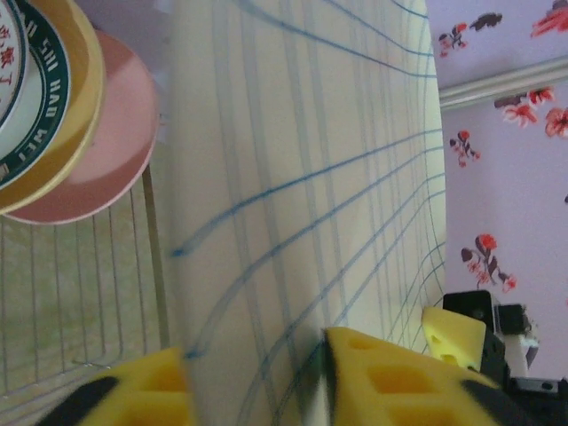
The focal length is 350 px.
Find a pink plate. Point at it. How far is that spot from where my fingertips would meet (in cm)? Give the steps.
Where the fingertips would meet: at (287, 321), depth ≈ 9.5 cm
Pink plate: at (117, 157), depth ≈ 34.0 cm
Forward = object depth - fingertip depth = 34.0 - 9.5 = 24.5 cm
Right of the fingertips ≈ -16.4 cm
Down from the fingertips ≈ -8.4 cm
Straight-line distance = √(forward² + right² + down²) = √(24.5² + (-16.4)² + (-8.4)²) = 30.7 cm
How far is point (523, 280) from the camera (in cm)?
58.0
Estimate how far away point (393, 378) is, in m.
0.07
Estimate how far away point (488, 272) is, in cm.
59.8
